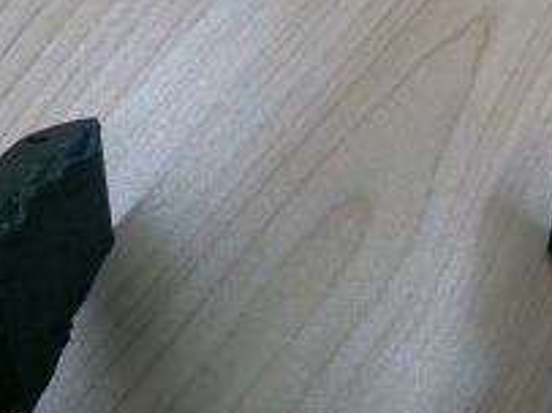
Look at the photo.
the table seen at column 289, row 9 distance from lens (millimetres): 119
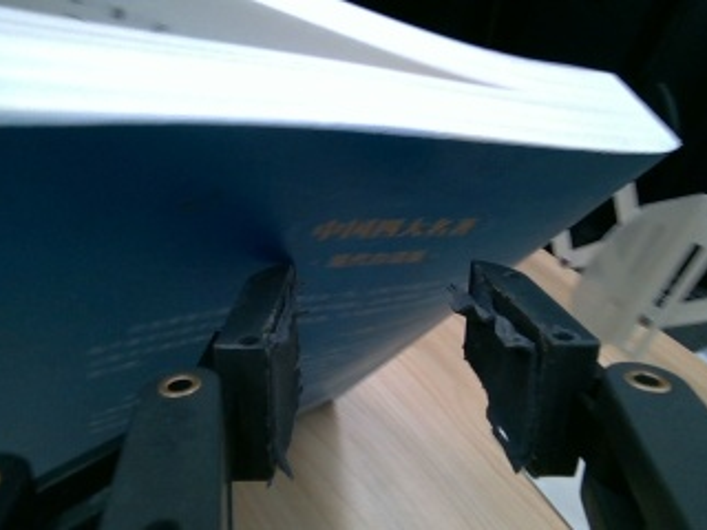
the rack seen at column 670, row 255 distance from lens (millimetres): 334
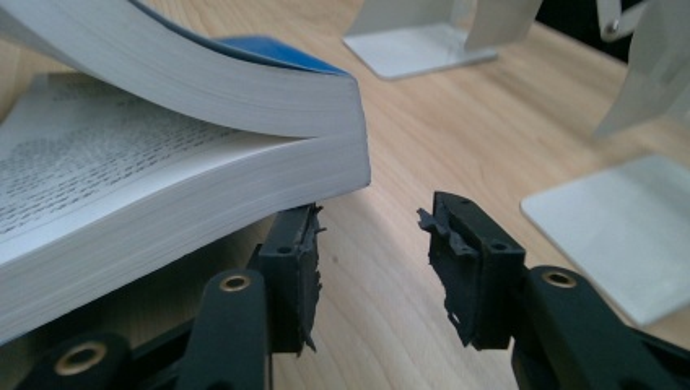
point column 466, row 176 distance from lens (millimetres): 227
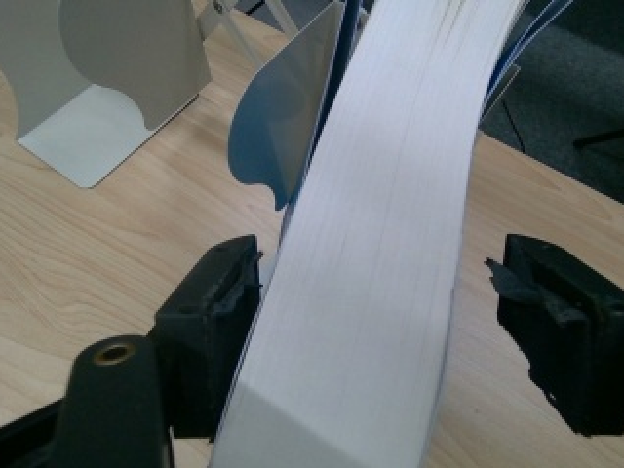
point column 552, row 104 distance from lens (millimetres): 1203
